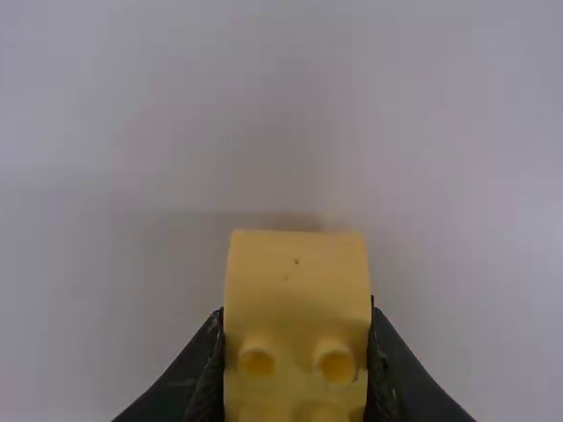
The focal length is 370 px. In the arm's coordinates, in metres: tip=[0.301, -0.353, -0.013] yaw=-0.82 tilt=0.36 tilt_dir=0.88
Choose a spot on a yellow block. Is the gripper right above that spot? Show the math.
Yellow block: at (297, 293)
Spot straight below the gripper: (285, 332)
Error right in the image ≈ 0.004 m
Error up in the image ≈ 0.014 m
Image right, in the arm's axes = (cos(yaw), sin(yaw)) = (cos(-0.82), sin(-0.82)) = (0.682, -0.731)
Image up, in the arm's axes = (-sin(yaw), cos(yaw)) = (0.731, 0.682)
Move = error right × image right + error up × image up = 0.004 × (0.682, -0.731) + 0.014 × (0.731, 0.682) = (0.013, 0.007) m
Target = tip + move = (0.301, -0.353) + (0.013, 0.007) = (0.314, -0.346) m
Length of the move = √(0.013² + 0.007²) = 0.015 m
Lined up (within 0.02 m)? 0.015 < 0.02, so yes
